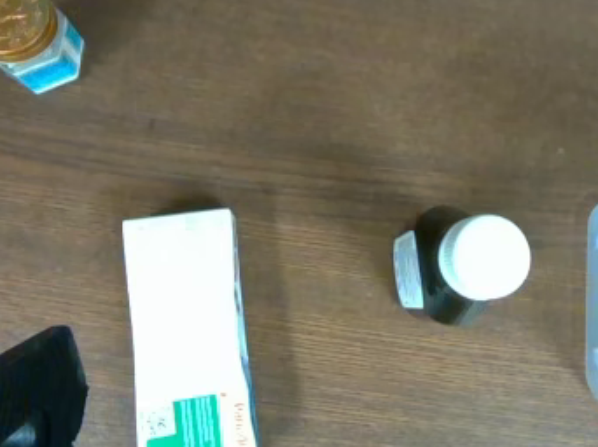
The Euclidean distance from the gripper fingertips to the small gold-capped jar at pixel <20, 30> is twenty-five centimetres.
Horizontally, the dark bottle at pixel <462, 255> is offset from the gripper to the right.
